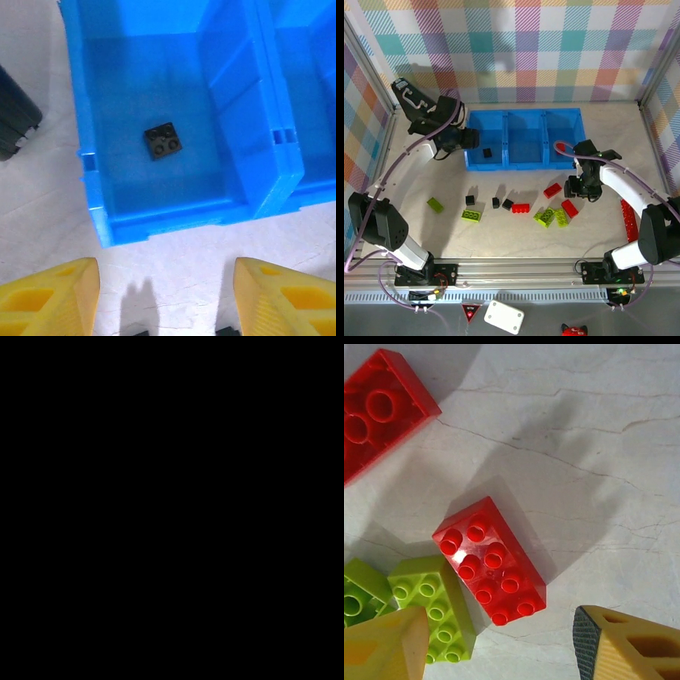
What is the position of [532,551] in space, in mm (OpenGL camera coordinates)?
(11, -22, -166)

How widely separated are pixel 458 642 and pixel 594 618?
0.388ft

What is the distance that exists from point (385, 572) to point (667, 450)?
16.9 centimetres

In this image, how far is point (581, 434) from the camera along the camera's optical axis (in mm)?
140

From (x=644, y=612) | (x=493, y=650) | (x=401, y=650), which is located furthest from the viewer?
(x=493, y=650)

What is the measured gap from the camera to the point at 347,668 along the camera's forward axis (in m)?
0.057

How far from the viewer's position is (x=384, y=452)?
0.128 metres

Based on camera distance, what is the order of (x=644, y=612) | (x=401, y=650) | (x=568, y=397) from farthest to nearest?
(x=644, y=612) → (x=568, y=397) → (x=401, y=650)

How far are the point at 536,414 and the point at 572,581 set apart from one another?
0.307ft

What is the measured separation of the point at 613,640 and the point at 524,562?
90 millimetres

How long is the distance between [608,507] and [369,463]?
4.61 inches

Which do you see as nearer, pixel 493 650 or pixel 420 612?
pixel 420 612

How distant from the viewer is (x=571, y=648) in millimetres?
189

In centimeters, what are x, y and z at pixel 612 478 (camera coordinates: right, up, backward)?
(4.9, 1.7, -14.6)

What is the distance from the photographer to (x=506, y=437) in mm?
144

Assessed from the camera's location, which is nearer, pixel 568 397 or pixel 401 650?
pixel 401 650

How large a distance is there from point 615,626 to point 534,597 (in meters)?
0.082

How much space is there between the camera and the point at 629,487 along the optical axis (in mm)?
147

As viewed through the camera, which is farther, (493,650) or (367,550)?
(493,650)

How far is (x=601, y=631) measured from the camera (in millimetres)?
73

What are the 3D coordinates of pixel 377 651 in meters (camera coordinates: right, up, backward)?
(-0.029, -0.031, -0.063)

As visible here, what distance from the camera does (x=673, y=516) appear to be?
0.151 metres

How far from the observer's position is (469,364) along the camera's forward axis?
5.23 inches
